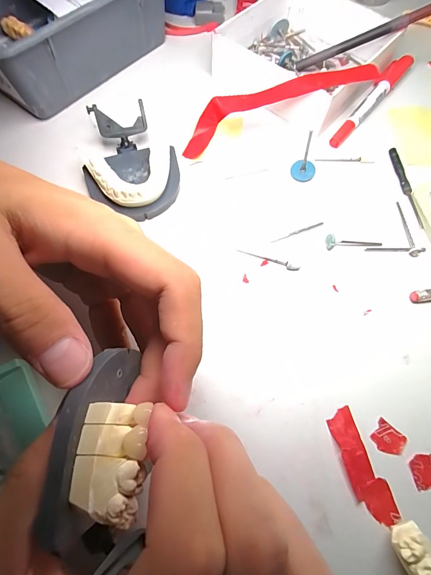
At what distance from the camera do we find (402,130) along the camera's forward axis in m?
0.264

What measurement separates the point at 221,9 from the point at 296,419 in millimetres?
409

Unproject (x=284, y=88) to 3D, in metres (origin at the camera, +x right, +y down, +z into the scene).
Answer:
(0.055, -0.158, 0.237)

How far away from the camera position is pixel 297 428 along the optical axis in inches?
7.18

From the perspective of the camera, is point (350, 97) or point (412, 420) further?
point (350, 97)

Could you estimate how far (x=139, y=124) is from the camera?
0.247 m

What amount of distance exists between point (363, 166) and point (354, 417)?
19.4cm

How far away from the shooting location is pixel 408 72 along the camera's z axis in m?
0.296

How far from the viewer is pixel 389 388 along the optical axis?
0.190 m

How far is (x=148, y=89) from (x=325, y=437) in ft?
1.226

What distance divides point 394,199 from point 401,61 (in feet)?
0.536

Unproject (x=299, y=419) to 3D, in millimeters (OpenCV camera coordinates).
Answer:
(49, 77, 184)

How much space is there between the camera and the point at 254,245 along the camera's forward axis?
0.733 feet

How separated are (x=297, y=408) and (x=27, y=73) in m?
0.302

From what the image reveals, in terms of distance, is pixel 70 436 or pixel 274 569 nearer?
pixel 274 569

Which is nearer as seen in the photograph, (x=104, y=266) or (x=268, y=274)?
(x=104, y=266)

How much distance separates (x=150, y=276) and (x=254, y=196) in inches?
6.09

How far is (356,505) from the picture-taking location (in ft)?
0.550

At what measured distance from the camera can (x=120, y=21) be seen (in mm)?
256

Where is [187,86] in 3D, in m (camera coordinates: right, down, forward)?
(-0.032, -0.230, 0.343)

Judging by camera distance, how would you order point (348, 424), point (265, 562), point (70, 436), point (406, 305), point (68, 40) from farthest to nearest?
1. point (68, 40)
2. point (406, 305)
3. point (348, 424)
4. point (70, 436)
5. point (265, 562)

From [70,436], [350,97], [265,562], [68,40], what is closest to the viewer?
[265,562]

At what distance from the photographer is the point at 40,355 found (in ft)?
0.365
